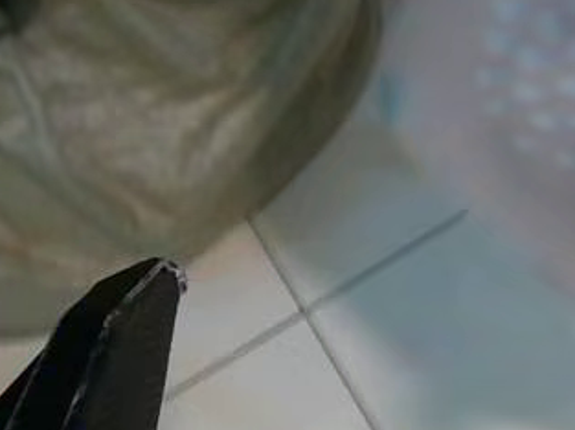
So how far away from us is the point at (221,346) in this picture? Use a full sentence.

The depth of the point at (221,346) is 0.879 metres.

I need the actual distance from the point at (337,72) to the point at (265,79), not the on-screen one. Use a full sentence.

A string stretched from the point at (337,72) to the point at (265,79) would measure 0.135 metres.

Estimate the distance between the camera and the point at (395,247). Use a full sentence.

The point at (395,247) has a depth from the camera of 0.870 metres.

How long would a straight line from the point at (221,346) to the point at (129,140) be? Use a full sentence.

A straight line from the point at (221,346) to the point at (129,140) would be 0.295 metres long.

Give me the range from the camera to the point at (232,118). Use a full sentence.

From the lens, the point at (232,118) is about 0.715 metres away.

